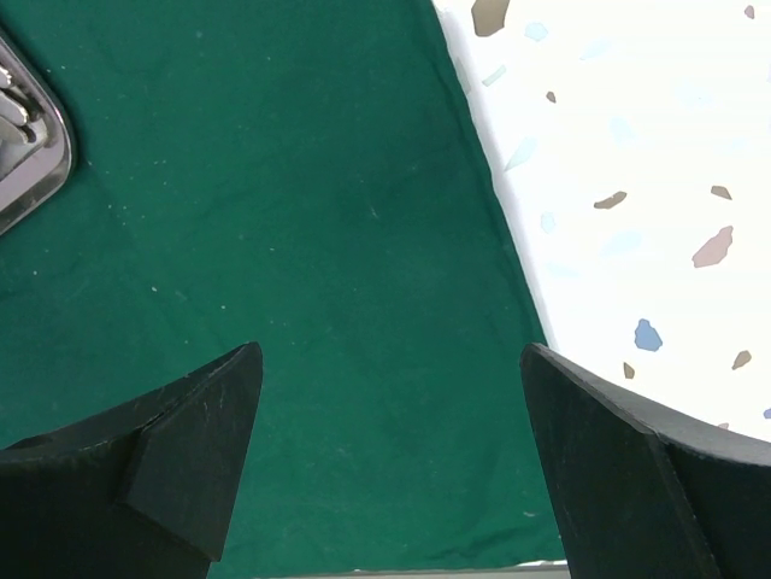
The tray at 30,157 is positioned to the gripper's left.
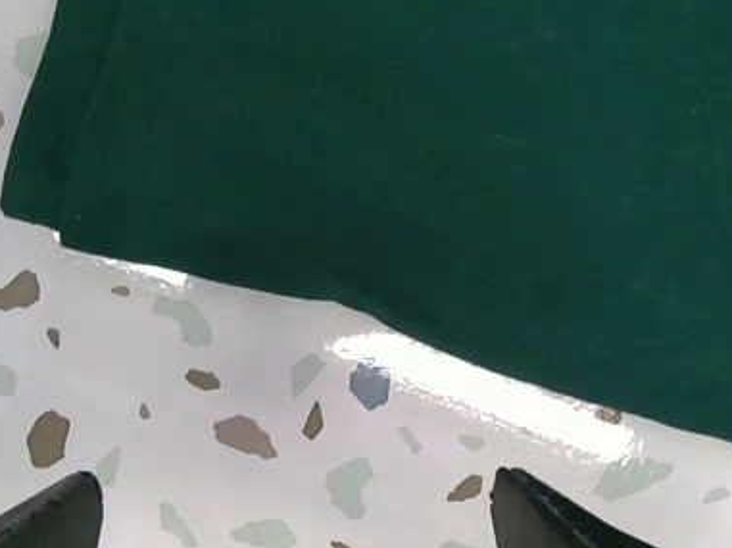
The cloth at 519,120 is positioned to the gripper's right.
